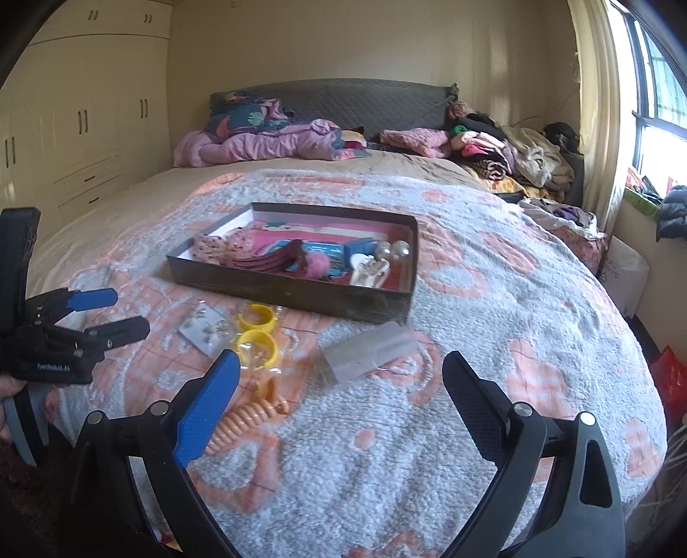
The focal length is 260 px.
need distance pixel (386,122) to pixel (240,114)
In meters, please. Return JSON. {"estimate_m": 1.116}
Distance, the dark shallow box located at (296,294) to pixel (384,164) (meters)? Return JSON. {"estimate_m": 1.085}
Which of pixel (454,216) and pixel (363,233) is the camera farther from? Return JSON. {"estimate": "pixel (454,216)"}
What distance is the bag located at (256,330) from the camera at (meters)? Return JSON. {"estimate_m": 0.223}
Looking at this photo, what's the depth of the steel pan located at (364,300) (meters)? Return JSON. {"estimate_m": null}
